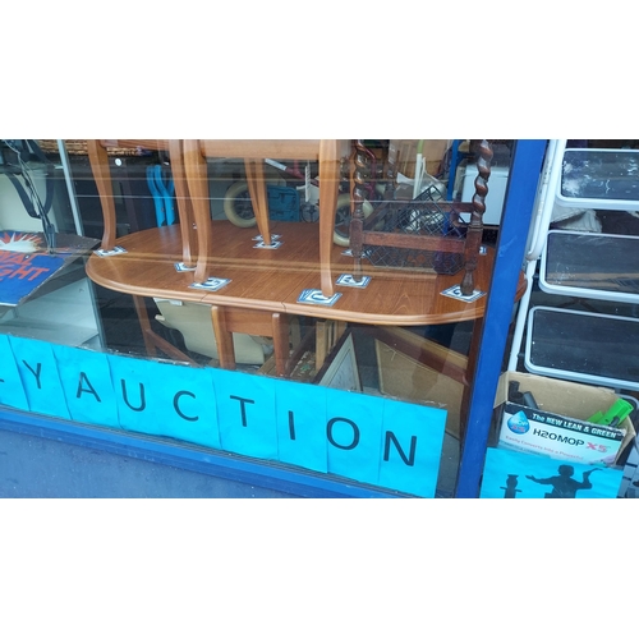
The table top at pixel <286, 279>: how long? Reply in plain English.
=> Physically, the table top at pixel <286, 279> is about 1.37 meters in length.
